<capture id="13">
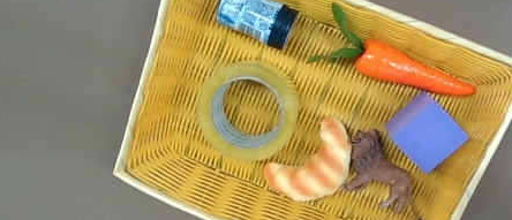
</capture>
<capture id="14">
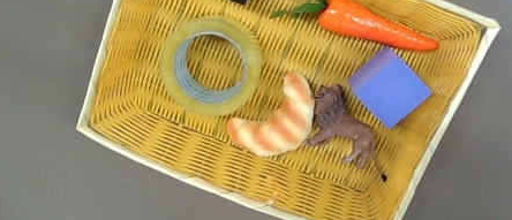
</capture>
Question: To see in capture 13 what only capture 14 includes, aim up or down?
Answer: down

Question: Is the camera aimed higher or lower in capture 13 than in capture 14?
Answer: higher

